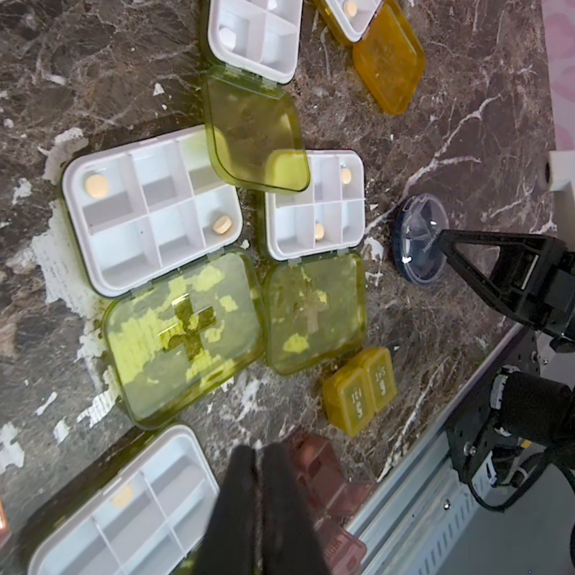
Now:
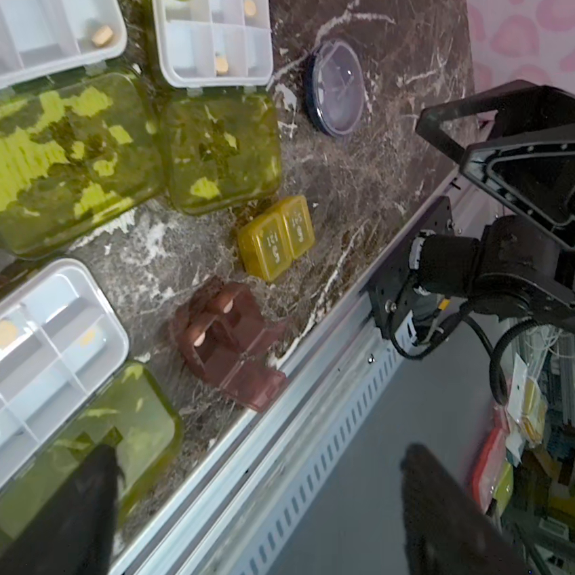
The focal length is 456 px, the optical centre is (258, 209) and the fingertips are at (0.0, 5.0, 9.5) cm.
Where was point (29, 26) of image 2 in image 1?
[167, 226]
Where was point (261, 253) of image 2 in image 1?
[344, 407]
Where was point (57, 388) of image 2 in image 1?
[157, 542]
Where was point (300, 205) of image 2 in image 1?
[384, 359]
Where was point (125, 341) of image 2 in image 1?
[216, 493]
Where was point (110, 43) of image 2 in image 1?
[229, 232]
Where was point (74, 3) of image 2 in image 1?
[204, 201]
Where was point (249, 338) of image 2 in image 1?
[329, 492]
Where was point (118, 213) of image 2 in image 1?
[223, 378]
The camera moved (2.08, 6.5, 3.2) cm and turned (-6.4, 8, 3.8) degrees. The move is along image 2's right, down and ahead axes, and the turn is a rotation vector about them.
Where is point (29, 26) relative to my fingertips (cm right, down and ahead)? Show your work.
In image 1: (167, 226)
Lens distortion: small, but non-square pixels can throw off triangulation
Depth by eye ≈ 20.1 cm
Right of the camera ≈ -10.1 cm
Down from the camera ≈ -7.6 cm
From the fingertips = (right, down, depth) - fingertips = (-10.1, -7.6, 20.1) - (0.0, 5.0, 9.5) = (-10.1, -12.6, 10.6) cm
If I closed now, would that point be between the fingertips? no
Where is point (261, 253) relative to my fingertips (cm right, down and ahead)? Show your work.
In image 1: (344, 407)
Lens distortion: small, but non-square pixels can throw off triangulation
Depth by eye ≈ 31.0 cm
Right of the camera ≈ 0.2 cm
Down from the camera ≈ 2.8 cm
From the fingertips = (right, down, depth) - fingertips = (0.2, 2.8, 31.0) - (0.0, 5.0, 9.5) = (0.2, -2.2, 21.5) cm
If I closed now, would that point be between the fingertips? no
